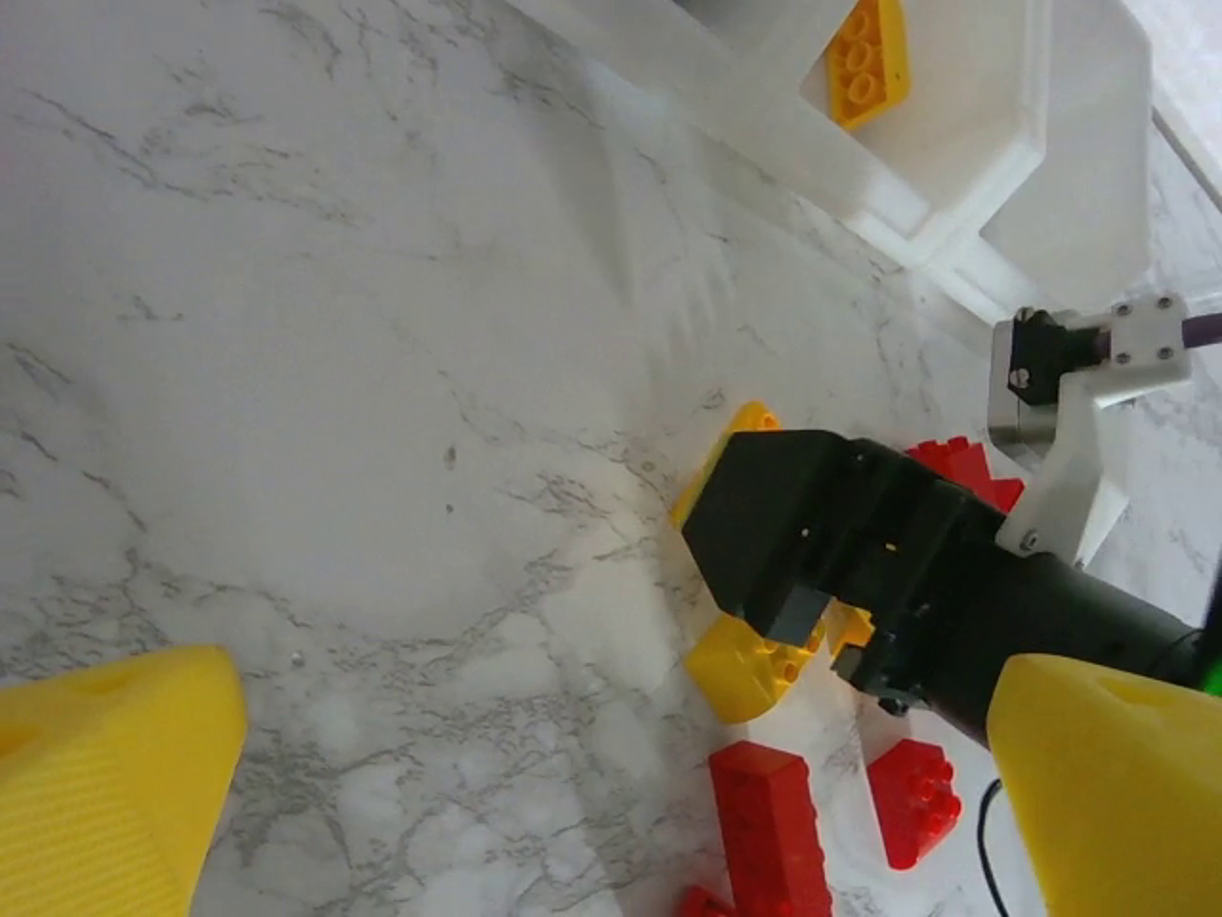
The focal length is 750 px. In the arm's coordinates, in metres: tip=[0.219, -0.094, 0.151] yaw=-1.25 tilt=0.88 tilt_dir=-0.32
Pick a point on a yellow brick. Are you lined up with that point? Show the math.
Yellow brick: at (751, 667)
Spot straight below the gripper: (321, 615)
Gap right in the image ≈ 0.149 m
Gap up in the image ≈ -0.022 m
Image right, in the arm's axes = (cos(yaw), sin(yaw)) = (cos(-1.25), sin(-1.25)) = (0.315, -0.949)
Image up, in the arm's axes = (-sin(yaw), cos(yaw)) = (0.949, 0.315)
Move = gap right × image right + gap up × image up = 0.149 × (0.315, -0.949) + (-0.022) × (0.949, 0.315) = (0.026, -0.148) m
Target = tip + move = (0.219, -0.094) + (0.026, -0.148) = (0.245, -0.242) m
Distance to move = √(0.026² + (-0.148)²) = 0.150 m
Lined up (within 0.02 m)? 0.150 ≥ 0.02, so no
